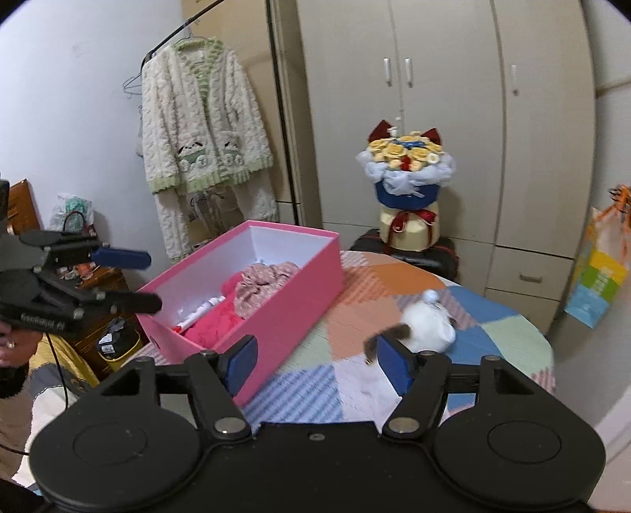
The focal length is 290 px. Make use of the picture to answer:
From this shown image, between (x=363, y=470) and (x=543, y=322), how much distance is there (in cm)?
130.7

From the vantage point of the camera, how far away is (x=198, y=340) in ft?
1.365

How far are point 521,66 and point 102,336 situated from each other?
6.100ft

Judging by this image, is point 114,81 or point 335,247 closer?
point 335,247

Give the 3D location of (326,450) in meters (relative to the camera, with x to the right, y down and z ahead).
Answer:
(0.002, 0.034, 0.049)

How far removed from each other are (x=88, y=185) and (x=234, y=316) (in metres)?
1.377

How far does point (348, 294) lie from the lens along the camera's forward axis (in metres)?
0.514

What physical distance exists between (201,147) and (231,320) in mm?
851

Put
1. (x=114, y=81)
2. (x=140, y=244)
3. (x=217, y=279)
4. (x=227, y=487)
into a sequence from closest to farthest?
(x=227, y=487) < (x=217, y=279) < (x=114, y=81) < (x=140, y=244)

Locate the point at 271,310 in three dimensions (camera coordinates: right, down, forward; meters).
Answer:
(-0.052, 0.042, 0.345)

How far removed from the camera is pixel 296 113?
3.816 feet

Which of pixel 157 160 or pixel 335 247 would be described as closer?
pixel 335 247

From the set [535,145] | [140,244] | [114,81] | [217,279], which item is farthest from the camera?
[140,244]

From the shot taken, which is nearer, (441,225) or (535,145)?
(535,145)

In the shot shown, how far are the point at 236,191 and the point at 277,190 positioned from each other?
8.02 inches

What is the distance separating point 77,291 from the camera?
0.478 ft

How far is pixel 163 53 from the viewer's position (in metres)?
0.764

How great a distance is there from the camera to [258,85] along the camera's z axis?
1122mm

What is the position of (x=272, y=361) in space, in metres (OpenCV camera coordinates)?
(-0.056, 0.113, 0.369)

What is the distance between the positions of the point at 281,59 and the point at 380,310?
1159 mm

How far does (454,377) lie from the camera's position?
0.267ft

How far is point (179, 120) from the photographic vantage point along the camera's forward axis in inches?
35.77

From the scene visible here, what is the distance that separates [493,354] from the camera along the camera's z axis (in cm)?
35.4
